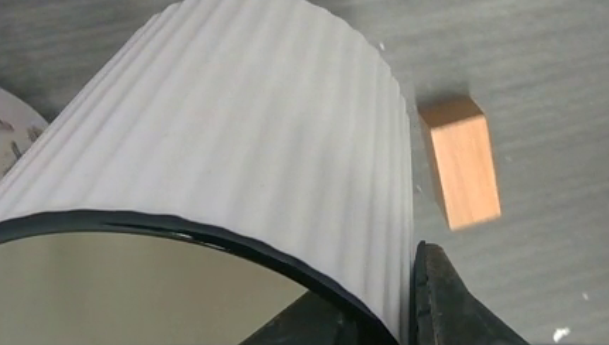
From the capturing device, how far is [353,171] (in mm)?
111

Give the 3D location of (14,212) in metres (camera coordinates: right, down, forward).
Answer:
(-0.041, 0.006, 0.094)

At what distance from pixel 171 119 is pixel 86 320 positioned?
5.9cm

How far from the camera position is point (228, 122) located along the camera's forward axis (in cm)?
10.6

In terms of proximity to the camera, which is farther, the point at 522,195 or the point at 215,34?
the point at 522,195

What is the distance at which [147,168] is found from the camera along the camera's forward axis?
0.095m

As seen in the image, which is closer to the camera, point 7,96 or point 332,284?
point 332,284

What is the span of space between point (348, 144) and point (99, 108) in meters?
0.044

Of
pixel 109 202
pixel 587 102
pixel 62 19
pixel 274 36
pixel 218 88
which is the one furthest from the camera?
pixel 587 102

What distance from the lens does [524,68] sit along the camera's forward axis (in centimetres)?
25.9

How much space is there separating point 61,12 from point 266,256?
19.0 cm

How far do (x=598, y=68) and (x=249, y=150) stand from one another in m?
0.217

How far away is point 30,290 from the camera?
0.423 ft

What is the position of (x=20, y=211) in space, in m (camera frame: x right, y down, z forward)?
(-0.040, 0.006, 0.094)

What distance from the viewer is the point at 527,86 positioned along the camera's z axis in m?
0.263

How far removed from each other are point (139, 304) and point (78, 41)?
137mm

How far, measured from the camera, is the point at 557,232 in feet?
0.973

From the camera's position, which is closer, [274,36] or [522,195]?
[274,36]

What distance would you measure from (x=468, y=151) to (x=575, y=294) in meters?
0.128

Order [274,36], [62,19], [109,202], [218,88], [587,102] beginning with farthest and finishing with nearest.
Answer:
[587,102] → [62,19] → [274,36] → [218,88] → [109,202]

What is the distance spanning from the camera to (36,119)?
0.819 feet

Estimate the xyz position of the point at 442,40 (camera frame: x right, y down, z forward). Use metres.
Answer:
(0.059, -0.056, 0.252)

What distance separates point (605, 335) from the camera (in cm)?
32.9
